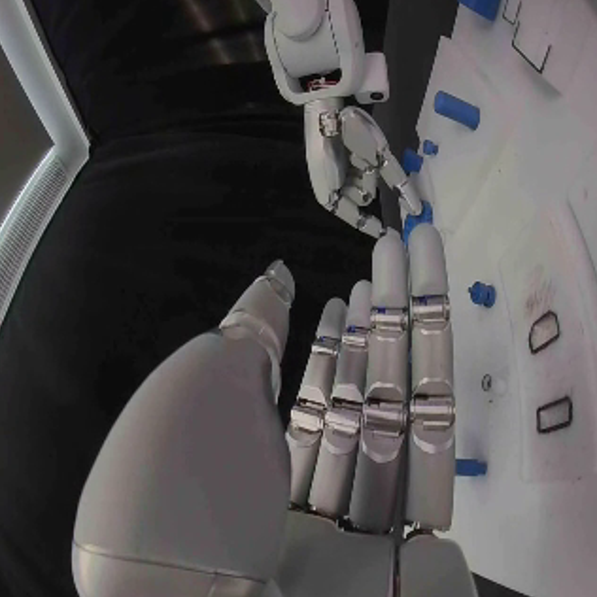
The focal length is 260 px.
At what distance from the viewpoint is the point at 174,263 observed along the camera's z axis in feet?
2.513

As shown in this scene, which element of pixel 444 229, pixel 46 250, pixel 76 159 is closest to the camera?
pixel 444 229

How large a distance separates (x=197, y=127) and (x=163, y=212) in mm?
507

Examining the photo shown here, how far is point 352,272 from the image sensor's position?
749 millimetres

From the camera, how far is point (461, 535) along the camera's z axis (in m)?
0.140

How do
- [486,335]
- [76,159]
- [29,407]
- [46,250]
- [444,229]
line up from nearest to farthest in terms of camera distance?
[486,335]
[444,229]
[29,407]
[46,250]
[76,159]

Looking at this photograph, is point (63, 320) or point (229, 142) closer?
point (63, 320)

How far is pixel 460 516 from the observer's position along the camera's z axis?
150 mm

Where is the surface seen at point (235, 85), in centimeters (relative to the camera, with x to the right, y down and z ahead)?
(-28.1, -87.9, 113.6)

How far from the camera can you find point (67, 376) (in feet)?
1.947

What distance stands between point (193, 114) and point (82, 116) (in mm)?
691

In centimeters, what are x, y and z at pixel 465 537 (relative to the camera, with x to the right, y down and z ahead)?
(13.5, 13.3, 13.5)

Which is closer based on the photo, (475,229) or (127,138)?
(475,229)

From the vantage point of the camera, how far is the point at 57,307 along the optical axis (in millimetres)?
708

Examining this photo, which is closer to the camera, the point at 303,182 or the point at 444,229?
the point at 444,229

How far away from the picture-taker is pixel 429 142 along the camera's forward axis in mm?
248

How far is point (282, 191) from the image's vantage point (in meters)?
0.893

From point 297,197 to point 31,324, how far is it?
1.142 meters

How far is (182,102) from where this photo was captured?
3.826 ft

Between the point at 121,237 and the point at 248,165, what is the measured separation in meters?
0.543

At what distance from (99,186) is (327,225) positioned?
1.124 m

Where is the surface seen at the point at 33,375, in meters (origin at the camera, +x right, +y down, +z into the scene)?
(-0.961, 0.174, 0.581)

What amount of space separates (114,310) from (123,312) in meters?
0.045
